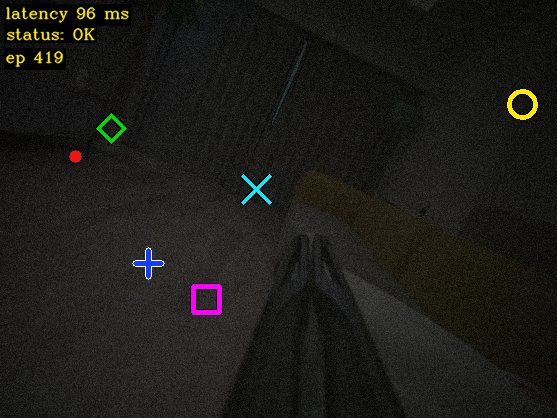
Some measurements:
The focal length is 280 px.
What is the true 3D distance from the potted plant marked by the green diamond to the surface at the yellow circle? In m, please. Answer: Approximately 3.18 m.
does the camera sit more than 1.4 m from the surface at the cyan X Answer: yes
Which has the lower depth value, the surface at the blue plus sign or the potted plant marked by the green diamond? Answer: It looks like the surface at the blue plus sign is nearer.
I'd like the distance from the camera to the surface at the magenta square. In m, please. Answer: Around 1.19 m.
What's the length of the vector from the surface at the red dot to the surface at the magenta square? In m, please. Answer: Just about 1.85 m.
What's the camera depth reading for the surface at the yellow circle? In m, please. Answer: Its depth is about 1.50 m.
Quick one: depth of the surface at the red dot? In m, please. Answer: Estimated at 2.31 m.
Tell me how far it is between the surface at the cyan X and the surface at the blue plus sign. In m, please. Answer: Just about 2.34 m.
